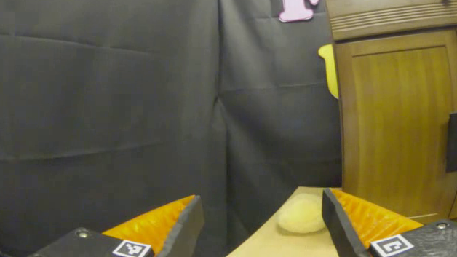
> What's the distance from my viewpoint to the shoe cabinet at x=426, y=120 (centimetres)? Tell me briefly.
The shoe cabinet at x=426, y=120 sits 33.8 cm from the camera.
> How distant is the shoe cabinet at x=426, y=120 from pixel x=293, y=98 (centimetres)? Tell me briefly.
The Euclidean distance from pixel x=293, y=98 to the shoe cabinet at x=426, y=120 measures 78.1 cm.
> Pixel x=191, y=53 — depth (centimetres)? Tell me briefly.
From where the picture was taken, pixel x=191, y=53 is about 115.0 cm away.
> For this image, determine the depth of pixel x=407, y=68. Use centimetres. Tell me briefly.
Relative to the camera, pixel x=407, y=68 sits at a depth of 34.1 cm.
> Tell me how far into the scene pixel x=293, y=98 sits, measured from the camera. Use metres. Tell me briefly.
The distance from the camera to pixel x=293, y=98 is 1.097 m.
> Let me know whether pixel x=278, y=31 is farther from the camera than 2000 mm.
no
